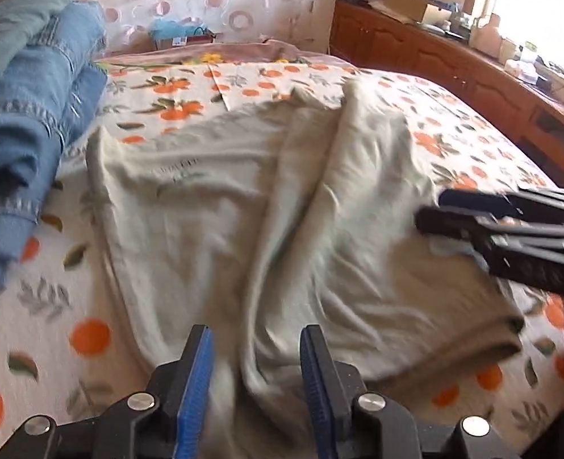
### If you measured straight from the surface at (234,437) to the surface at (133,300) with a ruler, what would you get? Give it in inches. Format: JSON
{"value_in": 3}

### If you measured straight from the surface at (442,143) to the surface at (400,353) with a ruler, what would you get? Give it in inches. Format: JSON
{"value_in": 11}

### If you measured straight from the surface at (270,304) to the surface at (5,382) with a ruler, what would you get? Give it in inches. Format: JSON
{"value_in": 5}

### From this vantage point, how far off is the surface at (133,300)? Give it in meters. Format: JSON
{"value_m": 0.15}

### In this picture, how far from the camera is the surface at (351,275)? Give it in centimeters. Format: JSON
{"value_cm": 18}

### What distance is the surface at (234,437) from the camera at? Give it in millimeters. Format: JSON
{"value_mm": 113}

